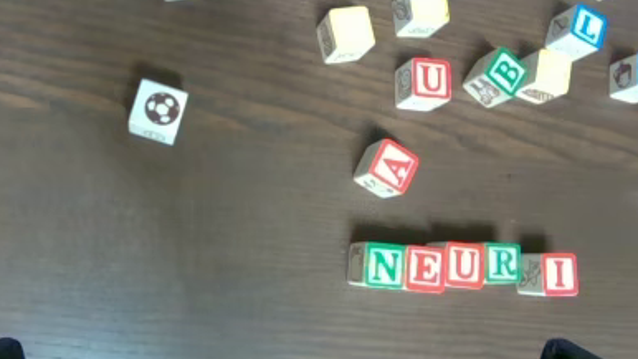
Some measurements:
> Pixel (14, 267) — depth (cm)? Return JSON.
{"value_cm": 31.5}
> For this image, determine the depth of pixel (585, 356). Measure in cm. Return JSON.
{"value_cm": 8.4}
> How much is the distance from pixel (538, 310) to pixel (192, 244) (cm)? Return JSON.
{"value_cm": 27.3}
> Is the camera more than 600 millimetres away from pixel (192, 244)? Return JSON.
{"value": false}
